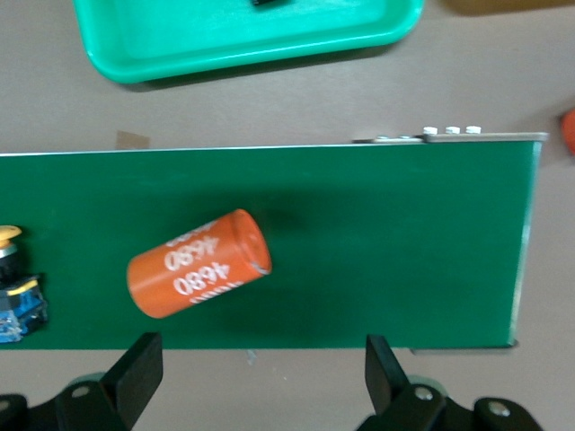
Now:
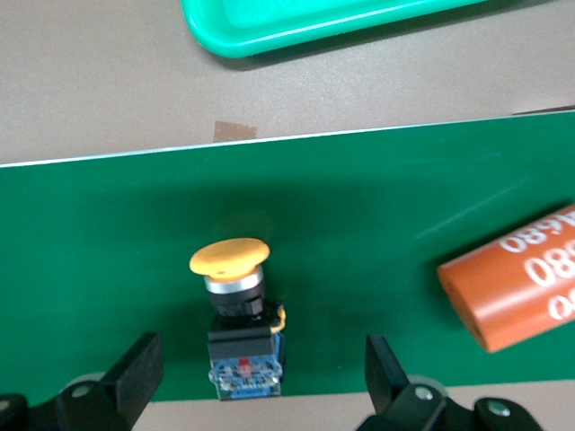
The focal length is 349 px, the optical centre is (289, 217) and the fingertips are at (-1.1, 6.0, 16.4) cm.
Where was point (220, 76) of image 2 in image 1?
[121, 95]
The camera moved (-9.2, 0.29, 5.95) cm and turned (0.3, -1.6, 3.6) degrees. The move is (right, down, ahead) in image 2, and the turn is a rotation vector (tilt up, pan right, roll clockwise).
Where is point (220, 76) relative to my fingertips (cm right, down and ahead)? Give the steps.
In image 1: (121, 95)
Lens distortion: small
Corrected for the turn = (121, 95) rotated by (-0.3, 1.6, -3.6) degrees = (126, 109)
Shift in x = 126 - 220 = -94 px
Pixels from centre = 126 - 289 = -163 px
Depth = (focal length * move right - pixels from centre * move ahead) / shift = (349 * (-9.2) - (-163) * 5.95) / (-94) = (-3210.8 - (-969.85)) / (-94) = -2240.95 / (-94) = 23.8 cm
Right of the camera = (x - centre x) * depth / focal length = (220 - 289) * 23.8 / 349 = -4.7 cm
Down from the camera = (y - centre y) * depth / focal length = (76 - 217) * 23.8 / 349 = -9.6 cm
Offset = (right, down, depth) - fingertips = (-4.7, -9.6, 23.8) - (-1.1, 6.0, 16.4) = (-3.6, -15.6, 7.4) cm
Between the fingers? no
